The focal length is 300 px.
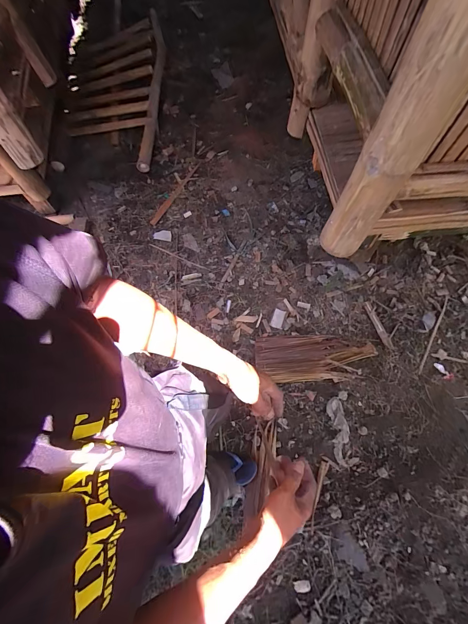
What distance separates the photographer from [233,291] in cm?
159.7

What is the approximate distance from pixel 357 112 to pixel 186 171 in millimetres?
1550

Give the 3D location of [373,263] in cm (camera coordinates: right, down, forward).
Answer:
(76.2, -26.6, 163.5)

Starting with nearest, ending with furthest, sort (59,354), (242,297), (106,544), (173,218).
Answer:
(59,354)
(106,544)
(242,297)
(173,218)

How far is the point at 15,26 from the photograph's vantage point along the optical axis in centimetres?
109.3

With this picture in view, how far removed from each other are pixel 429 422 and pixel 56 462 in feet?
4.911

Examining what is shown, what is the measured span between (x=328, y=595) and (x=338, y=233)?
130.4cm

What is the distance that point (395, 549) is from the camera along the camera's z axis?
1.147 meters

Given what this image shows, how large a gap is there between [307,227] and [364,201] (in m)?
1.199

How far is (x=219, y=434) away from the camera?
1313mm

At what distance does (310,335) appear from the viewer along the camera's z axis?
1473mm

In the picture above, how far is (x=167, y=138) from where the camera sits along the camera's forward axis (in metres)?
2.100

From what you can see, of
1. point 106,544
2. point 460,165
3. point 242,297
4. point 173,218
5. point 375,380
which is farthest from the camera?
point 173,218

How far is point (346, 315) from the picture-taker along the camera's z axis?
5.037ft

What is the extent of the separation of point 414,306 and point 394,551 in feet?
3.520

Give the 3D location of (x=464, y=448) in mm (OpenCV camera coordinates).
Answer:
(970, 576, 1258)

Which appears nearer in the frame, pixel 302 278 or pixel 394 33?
pixel 394 33

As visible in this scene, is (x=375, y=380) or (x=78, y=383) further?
(x=375, y=380)

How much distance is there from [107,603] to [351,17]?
103.9 cm

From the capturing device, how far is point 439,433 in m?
1.277

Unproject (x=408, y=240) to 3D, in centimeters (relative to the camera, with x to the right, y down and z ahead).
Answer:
(100.2, -40.9, 171.2)

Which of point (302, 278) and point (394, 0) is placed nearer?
point (394, 0)

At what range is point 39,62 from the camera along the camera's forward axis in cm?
120.5
